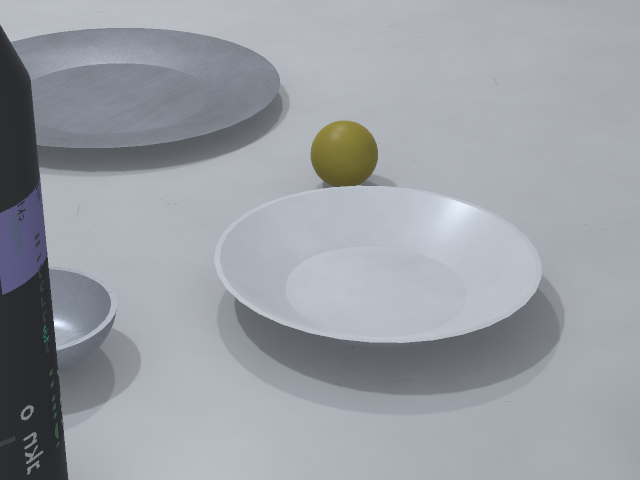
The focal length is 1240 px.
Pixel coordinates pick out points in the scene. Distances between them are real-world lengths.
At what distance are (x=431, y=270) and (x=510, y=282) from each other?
52 mm

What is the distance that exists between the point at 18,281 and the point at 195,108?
47.4cm

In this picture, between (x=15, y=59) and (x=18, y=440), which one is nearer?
(x=15, y=59)

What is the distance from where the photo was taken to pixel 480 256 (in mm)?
689

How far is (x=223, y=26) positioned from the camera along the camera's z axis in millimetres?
1076

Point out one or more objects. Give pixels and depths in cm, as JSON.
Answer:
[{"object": "plate", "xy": [377, 264], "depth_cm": 69.4}]

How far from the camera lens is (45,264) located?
17.89 inches

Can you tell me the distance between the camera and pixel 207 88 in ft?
3.056

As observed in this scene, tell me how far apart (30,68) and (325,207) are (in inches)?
13.34

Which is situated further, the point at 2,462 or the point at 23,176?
the point at 2,462

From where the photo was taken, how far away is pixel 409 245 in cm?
71.2

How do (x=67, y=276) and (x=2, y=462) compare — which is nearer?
(x=2, y=462)

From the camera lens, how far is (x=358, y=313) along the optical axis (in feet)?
2.123

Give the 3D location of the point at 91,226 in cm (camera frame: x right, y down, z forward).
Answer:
(-13.6, -0.8, 73.7)

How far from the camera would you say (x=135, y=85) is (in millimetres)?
934

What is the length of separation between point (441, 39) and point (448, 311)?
0.457 m

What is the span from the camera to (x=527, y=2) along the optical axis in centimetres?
115.6

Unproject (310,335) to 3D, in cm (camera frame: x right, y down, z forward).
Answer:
(-0.5, 4.9, 63.5)
